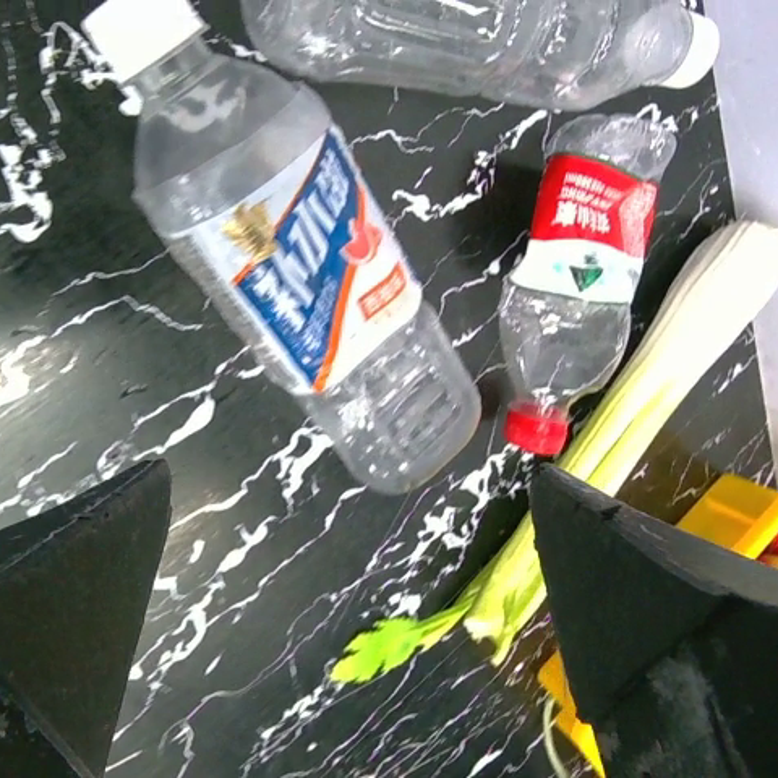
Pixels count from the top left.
Operator: In an image editor, if I drag the gripper horizontally until it overlaps the white cap located at (133, 33), which direction, left or right, do I drag?
Robot: left
Operator: An arm moving in from the image's right side grabs the first object it reaches horizontally. Which is it, the white cap located at (133, 33) or the bottle located at (260, 203)?
Robot: the bottle
Operator: Gust hitting the bottle located at (260, 203) on its centre-facing side: would it move right or left in the photo?
Robot: left
